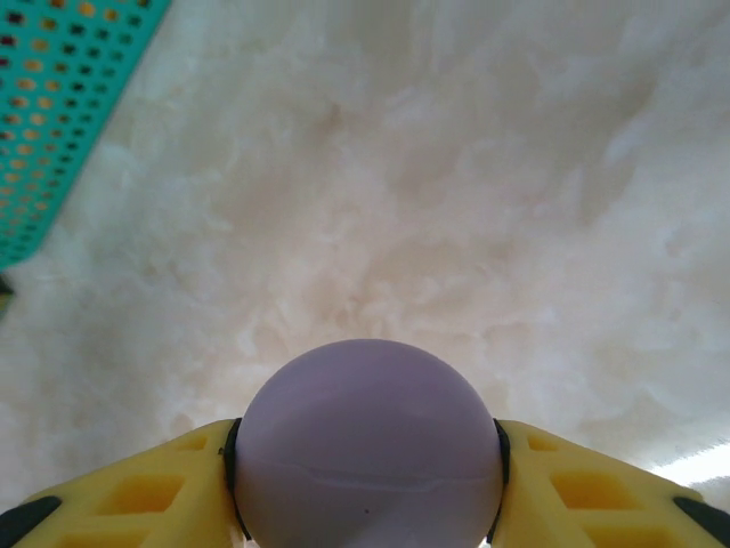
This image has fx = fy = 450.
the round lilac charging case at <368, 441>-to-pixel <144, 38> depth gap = 16 cm.
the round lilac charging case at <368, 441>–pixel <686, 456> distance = 14 cm.
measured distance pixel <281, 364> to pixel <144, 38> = 19 cm.
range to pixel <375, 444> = 8 cm.
